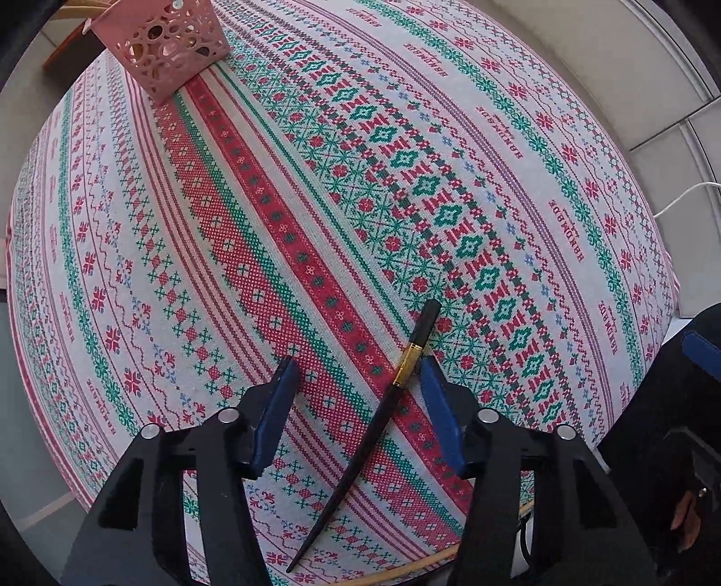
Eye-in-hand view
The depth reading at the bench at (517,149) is 12.3 cm.
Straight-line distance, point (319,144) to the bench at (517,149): 10.9 cm.
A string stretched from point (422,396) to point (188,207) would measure 14.5 cm.
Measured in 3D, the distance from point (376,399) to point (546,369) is 8.8 cm.
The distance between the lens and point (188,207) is 11.7 cm.
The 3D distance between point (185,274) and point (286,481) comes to 11.1 cm.
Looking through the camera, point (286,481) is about 10.9 cm away.
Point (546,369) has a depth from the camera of 11.5 cm.
